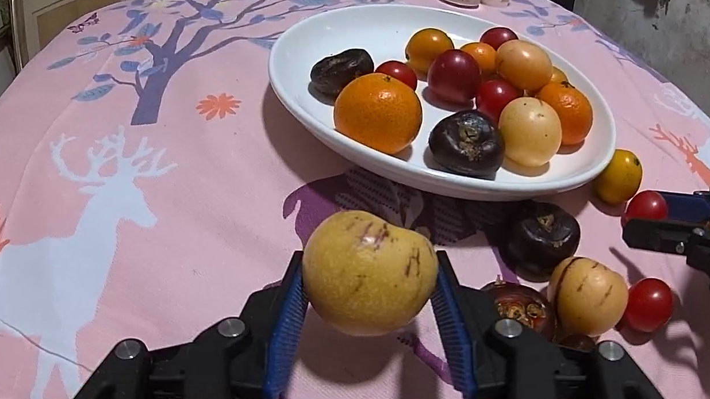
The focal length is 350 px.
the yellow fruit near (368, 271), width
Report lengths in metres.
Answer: About 0.04 metres
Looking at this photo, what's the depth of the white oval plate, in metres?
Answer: About 0.32 metres
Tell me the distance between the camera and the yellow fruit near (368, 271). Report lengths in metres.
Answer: About 0.09 metres
